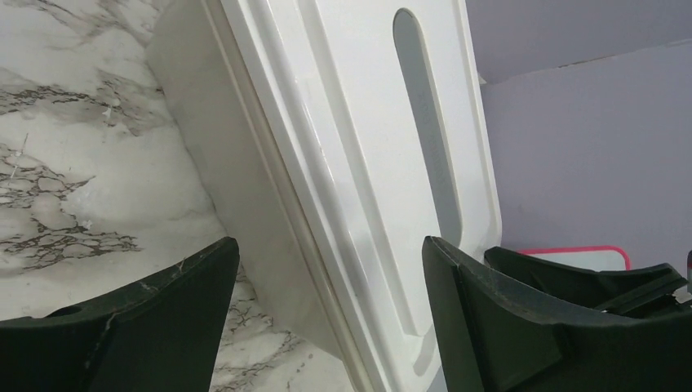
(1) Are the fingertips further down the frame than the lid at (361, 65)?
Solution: Yes.
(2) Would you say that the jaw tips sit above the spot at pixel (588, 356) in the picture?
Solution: Yes.
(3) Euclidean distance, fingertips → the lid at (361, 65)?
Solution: The fingertips are 10.1 centimeters from the lid at (361, 65).
